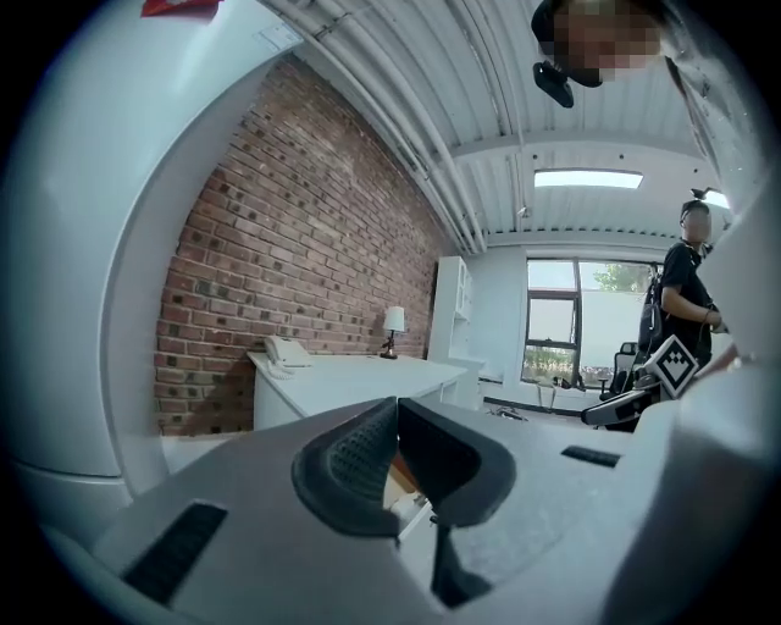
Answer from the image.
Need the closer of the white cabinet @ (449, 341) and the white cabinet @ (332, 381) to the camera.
the white cabinet @ (332, 381)
